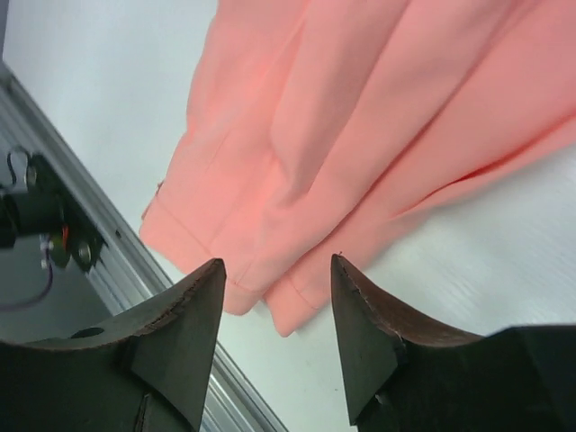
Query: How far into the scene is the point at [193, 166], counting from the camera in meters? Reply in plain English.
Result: Depth: 0.306 m.
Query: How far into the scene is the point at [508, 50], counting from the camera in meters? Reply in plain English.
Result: Depth: 0.179 m.
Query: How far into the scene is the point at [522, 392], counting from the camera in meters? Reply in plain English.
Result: Depth: 0.032 m.
